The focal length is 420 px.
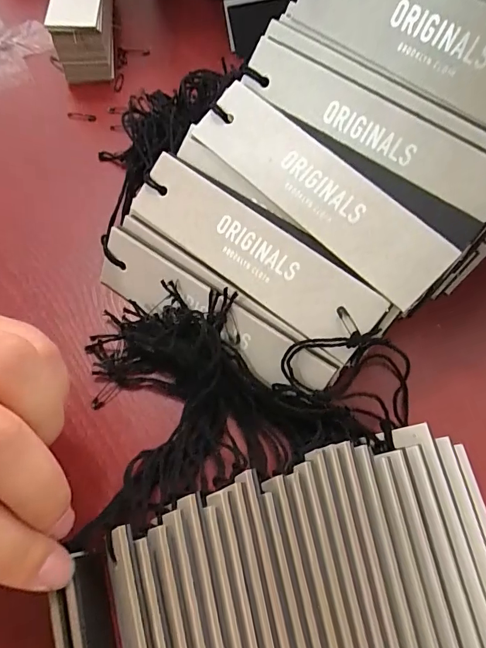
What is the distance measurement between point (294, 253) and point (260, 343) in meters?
0.042

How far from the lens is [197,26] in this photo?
0.369 m

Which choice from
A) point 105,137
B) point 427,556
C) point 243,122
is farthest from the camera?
point 105,137

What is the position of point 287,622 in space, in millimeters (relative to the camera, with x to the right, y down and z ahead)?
(15, 103, 144)

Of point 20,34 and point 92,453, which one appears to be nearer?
point 92,453

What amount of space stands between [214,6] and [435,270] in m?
0.337

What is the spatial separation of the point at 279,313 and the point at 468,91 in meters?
0.115

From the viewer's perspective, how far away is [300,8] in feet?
0.615

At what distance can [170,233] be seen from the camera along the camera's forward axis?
0.199 metres

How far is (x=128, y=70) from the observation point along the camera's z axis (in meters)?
0.304

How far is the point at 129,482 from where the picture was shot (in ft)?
0.566

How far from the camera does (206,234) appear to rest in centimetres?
19.3

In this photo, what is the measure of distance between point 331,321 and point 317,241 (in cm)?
3.5

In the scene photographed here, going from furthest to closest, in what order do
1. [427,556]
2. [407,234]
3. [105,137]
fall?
[105,137]
[407,234]
[427,556]

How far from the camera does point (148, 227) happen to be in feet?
0.669

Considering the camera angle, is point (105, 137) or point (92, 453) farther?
point (105, 137)

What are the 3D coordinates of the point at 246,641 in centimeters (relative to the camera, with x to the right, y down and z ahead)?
(0.1, 10.9, 14.3)

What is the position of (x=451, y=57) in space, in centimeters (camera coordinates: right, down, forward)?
(8.1, -10.4, 16.3)

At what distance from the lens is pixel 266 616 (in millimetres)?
145

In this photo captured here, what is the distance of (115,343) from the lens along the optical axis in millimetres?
203

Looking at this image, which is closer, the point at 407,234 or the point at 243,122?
the point at 407,234

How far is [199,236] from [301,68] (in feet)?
0.282
